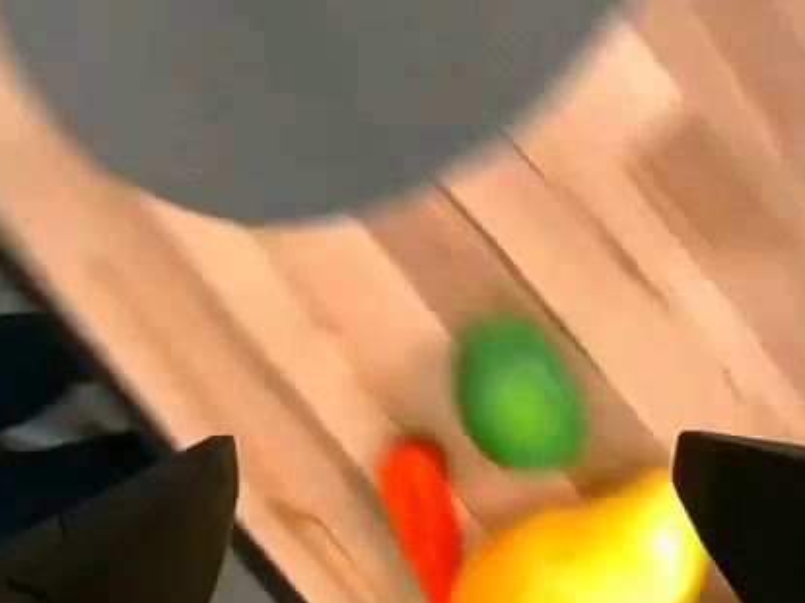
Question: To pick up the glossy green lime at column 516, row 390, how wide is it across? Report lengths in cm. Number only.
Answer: 4.9

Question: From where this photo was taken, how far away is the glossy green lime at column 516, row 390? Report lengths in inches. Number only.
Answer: 10.1

